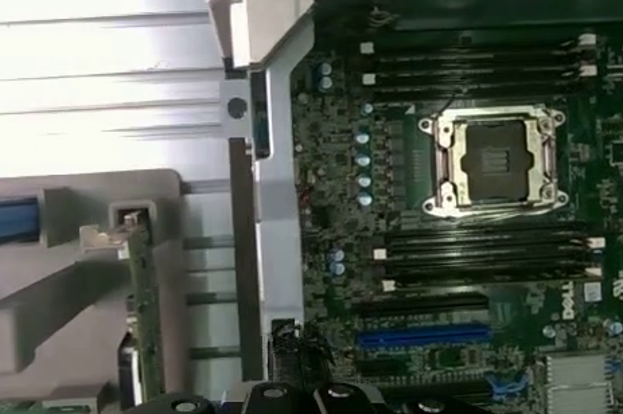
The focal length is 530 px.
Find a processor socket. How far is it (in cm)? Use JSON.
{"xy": [495, 152], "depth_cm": 35.9}
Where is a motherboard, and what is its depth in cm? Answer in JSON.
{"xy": [495, 198], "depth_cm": 36.0}
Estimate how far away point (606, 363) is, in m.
0.365
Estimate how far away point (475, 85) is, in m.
0.357
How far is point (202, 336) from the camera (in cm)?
38.1
